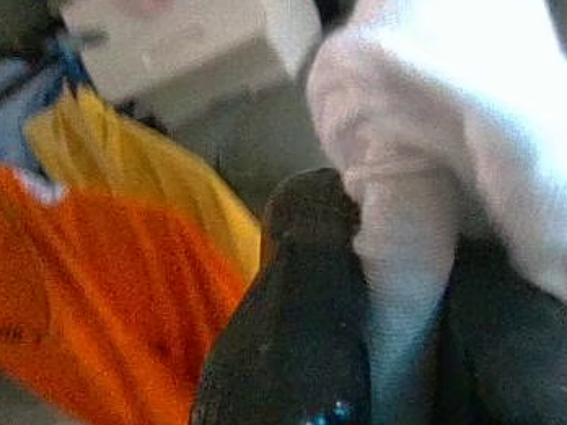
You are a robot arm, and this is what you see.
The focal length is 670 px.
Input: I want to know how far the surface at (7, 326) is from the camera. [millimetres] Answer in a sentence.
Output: The camera is separated from the surface at (7, 326) by 800 millimetres.
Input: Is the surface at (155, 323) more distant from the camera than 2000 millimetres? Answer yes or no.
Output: no
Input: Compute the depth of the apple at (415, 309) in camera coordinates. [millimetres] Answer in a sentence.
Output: I can't tell, because I don't see any apple.
